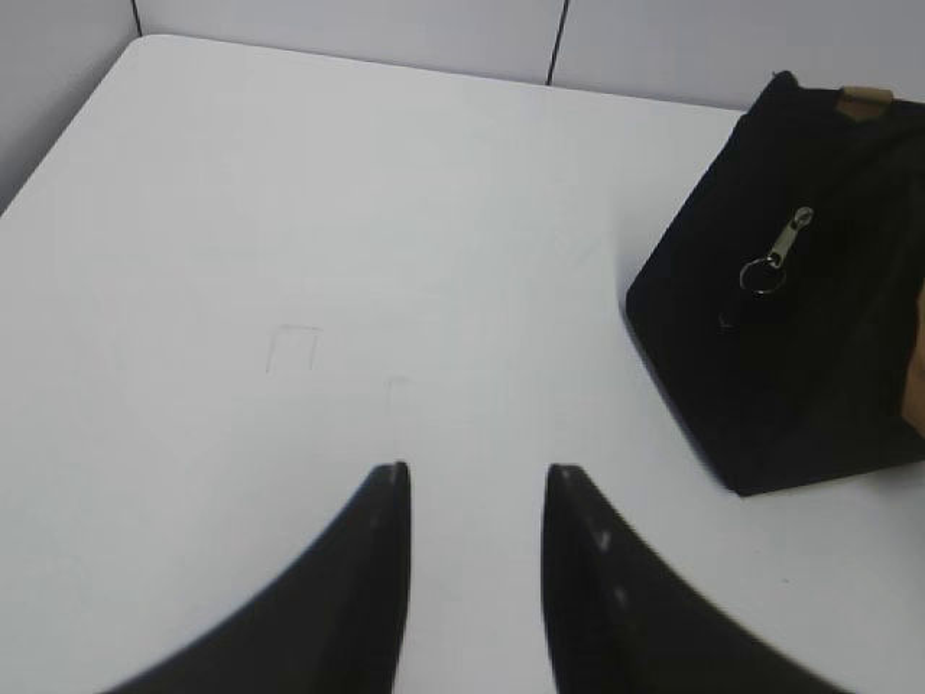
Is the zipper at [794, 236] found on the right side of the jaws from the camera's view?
Yes.
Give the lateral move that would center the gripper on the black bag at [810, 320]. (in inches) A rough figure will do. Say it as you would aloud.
Six inches to the right.
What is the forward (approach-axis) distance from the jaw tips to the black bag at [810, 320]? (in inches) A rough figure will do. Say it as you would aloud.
Nine inches.
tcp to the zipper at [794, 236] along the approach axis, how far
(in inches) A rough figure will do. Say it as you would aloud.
Ten inches.
